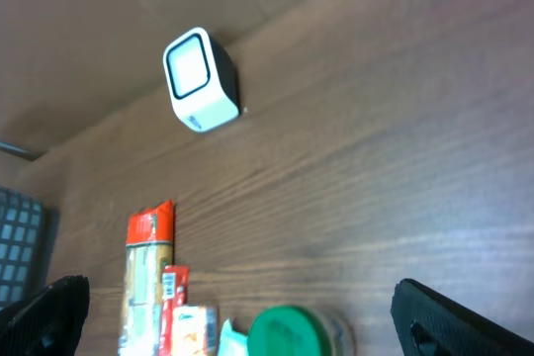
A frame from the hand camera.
(1) wrist cam: the green-lidded jar above or below the jaws' center line, how far
Solution: Down 14.1 cm.
